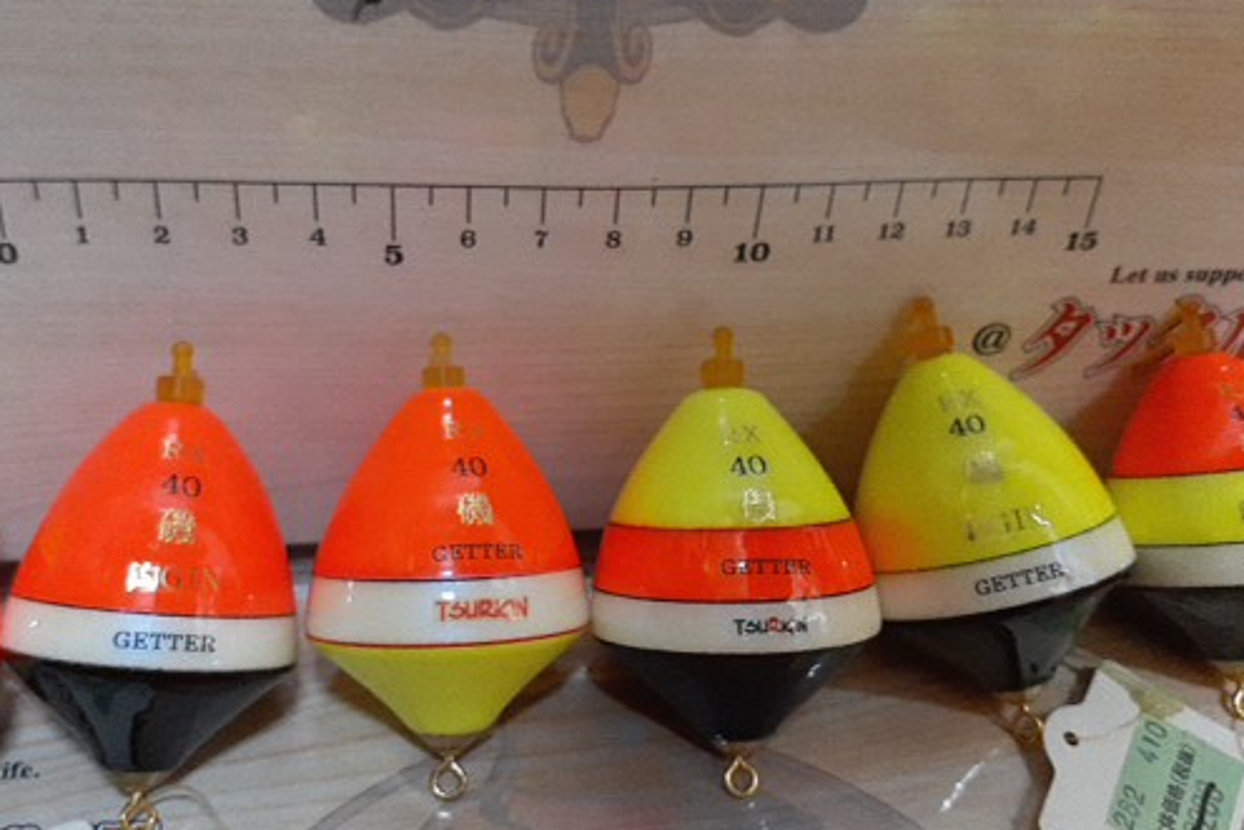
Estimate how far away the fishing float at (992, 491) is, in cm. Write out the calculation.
Opposite edges: (918, 299), (1036, 737)
True span ≈ 6.6 cm
Span in pixels = √((1036 - 918)² + (737 - 299)²) = 454 px
Focal length ≈ 1250 px
Distance from the camera = focal length × true span / span in pixels = 1250 × 6.6 / 454 = 18.2 cm
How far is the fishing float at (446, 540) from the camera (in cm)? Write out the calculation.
Opposite edges: (435, 335), (449, 800)
True span ≈ 6.6 cm
Span in pixels = √((449 - 435)² + (800 - 335)²) = 465 px
Distance from the camera = focal length × true span / span in pixels = 1250 × 6.6 / 465 = 17.7 cm
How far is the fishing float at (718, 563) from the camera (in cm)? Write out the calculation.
Opposite edges: (718, 329), (748, 798)
True span ≈ 6.5 cm
Span in pixels = √((748 - 718)² + (798 - 329)²) = 470 px
Distance from the camera = focal length × true span / span in pixels = 1250 × 6.5 / 470 = 17.3 cm
